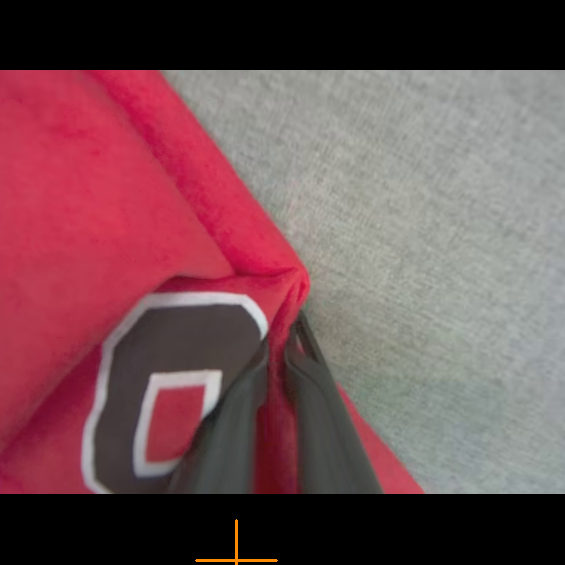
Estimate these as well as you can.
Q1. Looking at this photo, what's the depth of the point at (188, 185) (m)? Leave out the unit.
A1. 0.076

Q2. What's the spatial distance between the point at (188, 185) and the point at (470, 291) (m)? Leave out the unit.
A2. 0.086

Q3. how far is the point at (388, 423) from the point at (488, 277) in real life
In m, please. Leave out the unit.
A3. 0.056

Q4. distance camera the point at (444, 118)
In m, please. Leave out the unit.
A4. 0.082

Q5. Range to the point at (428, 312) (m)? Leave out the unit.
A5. 0.096

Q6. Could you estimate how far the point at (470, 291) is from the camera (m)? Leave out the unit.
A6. 0.095

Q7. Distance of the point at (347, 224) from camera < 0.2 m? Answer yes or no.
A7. yes

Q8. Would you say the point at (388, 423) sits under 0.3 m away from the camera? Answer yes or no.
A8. yes

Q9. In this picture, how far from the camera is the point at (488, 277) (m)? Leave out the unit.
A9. 0.095

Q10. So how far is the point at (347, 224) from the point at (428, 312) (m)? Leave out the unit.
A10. 0.037

